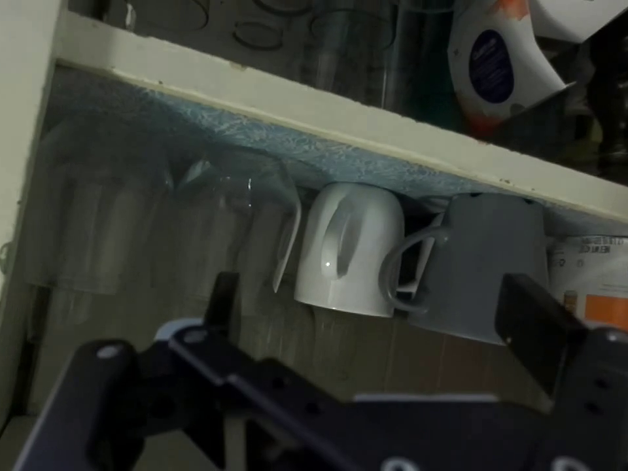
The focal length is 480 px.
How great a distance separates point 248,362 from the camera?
0.10 m

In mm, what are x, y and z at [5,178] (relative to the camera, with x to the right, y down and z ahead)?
(-124, -23, 185)

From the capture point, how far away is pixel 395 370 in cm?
64.1

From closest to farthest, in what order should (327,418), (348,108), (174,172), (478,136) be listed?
1. (327,418)
2. (348,108)
3. (174,172)
4. (478,136)

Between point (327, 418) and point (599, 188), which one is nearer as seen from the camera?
point (327, 418)

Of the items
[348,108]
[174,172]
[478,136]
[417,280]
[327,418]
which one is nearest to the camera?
[327,418]

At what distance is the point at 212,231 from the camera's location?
0.34 meters

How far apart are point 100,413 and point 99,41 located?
18.8cm

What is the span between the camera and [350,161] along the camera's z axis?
0.32 m

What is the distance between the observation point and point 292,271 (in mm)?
401

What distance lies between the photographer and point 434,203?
0.41 metres

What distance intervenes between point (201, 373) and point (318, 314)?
1.549ft

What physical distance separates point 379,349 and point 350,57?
0.36m

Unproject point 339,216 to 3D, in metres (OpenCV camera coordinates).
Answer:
(0.019, -0.014, 0.365)

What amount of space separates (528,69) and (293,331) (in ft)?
1.13

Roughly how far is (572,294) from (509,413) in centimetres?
41.3

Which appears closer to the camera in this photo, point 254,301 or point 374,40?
point 254,301

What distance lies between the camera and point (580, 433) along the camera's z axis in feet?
0.26

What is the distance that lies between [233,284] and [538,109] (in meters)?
0.48

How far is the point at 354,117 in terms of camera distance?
0.27m

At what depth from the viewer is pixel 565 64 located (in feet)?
1.55

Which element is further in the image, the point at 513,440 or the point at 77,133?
the point at 77,133

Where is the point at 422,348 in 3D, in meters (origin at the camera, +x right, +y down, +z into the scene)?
(0.145, 0.153, 0.657)
